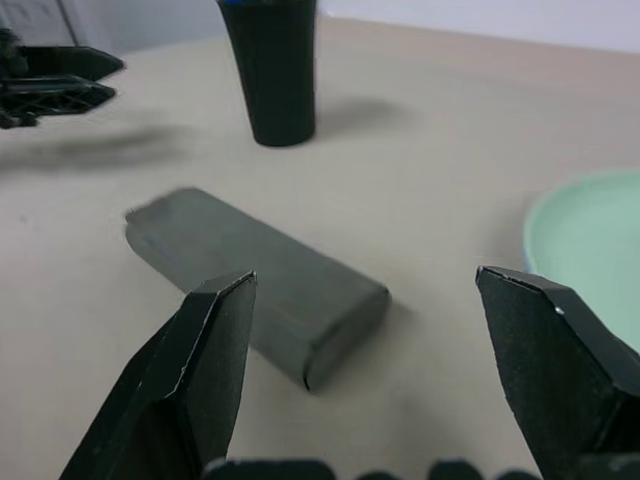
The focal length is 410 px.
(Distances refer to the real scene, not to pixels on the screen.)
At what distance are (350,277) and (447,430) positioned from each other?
0.070 m

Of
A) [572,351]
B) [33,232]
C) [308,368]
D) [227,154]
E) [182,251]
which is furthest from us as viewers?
[227,154]

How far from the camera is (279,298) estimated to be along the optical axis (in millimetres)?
173

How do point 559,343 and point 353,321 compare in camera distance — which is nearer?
point 559,343

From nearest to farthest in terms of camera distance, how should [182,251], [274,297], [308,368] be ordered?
[308,368] < [274,297] < [182,251]

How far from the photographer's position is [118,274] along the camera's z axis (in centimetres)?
24.2

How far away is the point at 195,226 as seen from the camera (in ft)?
0.732

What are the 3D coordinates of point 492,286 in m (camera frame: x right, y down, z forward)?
(0.040, 0.011, 0.095)

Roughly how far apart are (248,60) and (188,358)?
11.84 inches

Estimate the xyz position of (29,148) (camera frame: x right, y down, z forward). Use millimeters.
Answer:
(-286, -90, 398)

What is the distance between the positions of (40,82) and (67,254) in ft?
0.467

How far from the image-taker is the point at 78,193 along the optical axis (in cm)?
32.1

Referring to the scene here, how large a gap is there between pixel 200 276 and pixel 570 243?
189 mm

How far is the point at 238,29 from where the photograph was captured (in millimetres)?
303

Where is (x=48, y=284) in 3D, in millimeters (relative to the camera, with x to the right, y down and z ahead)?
(-159, 26, 236)

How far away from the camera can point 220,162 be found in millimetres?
348

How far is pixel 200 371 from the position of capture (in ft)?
0.214

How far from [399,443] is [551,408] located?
91mm

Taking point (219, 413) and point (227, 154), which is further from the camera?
point (227, 154)

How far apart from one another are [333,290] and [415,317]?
48 millimetres

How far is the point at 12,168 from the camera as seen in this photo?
0.367 metres

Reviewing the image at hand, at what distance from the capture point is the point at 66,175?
0.348 m

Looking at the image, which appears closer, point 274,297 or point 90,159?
point 274,297
